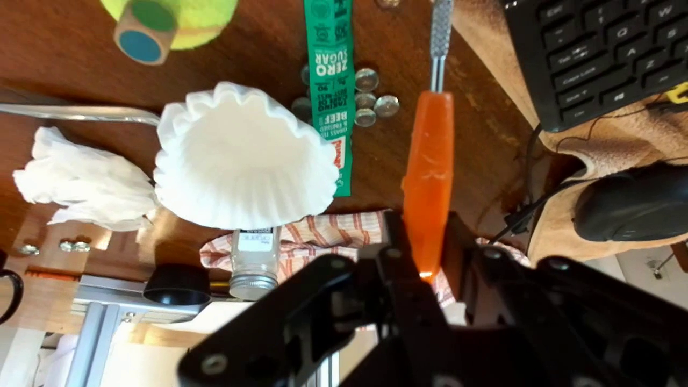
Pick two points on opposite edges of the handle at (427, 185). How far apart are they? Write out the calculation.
True size ~ 1.9 cm
Endpoints: (402, 182), (451, 189)
Apparent size = sqrt((451 - 402)**2 + (189 - 182)**2) = 49 px
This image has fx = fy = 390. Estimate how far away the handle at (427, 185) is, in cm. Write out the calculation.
Depth = focal length * true size / apparent size = 390 * 1.9 / 49 = 15.1 cm
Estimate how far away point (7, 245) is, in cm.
50.0
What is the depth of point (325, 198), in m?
0.33
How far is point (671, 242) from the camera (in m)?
0.47
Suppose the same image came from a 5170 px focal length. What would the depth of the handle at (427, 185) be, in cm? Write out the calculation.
Depth = focal length * true size / apparent size = 5170 * 1.9 / 49 = 200.5 cm
